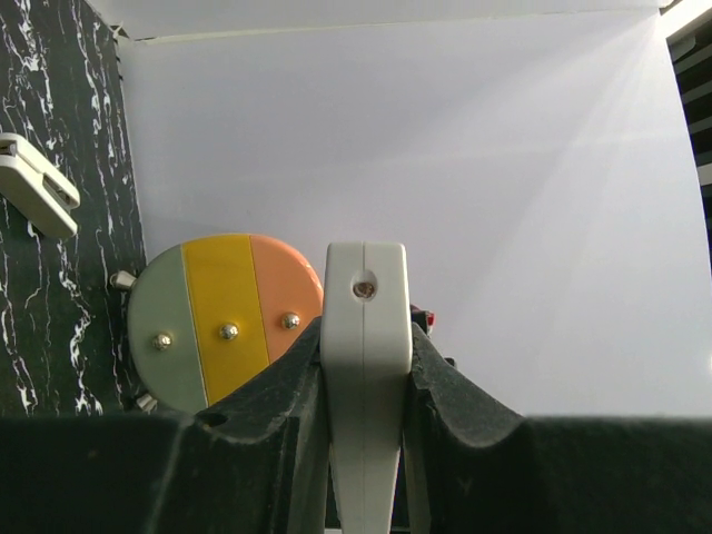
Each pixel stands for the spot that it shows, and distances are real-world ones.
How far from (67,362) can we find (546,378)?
72.1cm

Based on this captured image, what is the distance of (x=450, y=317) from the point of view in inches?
32.35

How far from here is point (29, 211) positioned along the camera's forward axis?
43.1 cm

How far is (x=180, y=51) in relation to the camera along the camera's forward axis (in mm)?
823

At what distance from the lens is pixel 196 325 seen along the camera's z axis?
0.58 m

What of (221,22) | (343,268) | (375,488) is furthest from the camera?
(221,22)

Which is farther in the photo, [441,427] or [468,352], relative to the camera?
[468,352]

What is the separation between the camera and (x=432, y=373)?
102 mm

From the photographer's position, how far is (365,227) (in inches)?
32.38

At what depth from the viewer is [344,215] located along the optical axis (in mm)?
821

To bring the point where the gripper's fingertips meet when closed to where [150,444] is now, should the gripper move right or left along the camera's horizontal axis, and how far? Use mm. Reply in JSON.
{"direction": "left", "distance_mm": 18}

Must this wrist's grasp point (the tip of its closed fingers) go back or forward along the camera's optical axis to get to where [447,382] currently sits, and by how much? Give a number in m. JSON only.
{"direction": "back", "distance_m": 0.052}

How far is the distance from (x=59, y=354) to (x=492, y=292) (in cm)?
63.3

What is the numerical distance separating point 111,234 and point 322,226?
32.4cm

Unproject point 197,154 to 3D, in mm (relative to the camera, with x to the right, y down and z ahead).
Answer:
(-265, -189, 817)

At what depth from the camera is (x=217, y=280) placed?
0.58 meters

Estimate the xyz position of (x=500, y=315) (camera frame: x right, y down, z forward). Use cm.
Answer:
(25.0, 8.4, 82.4)

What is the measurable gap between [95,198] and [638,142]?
871 mm

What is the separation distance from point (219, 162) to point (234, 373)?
0.39 m

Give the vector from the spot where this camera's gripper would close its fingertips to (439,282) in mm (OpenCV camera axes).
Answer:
(142, 7, 673)

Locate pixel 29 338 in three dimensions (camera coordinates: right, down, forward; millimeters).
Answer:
(-278, 61, 416)

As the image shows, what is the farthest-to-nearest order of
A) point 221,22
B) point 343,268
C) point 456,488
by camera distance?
point 221,22 > point 343,268 > point 456,488

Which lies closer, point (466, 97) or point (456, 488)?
point (456, 488)

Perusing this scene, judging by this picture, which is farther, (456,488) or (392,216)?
(392,216)

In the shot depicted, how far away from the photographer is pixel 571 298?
82.8 cm

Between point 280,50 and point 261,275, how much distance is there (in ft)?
1.48

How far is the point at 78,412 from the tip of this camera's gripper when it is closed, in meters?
0.44
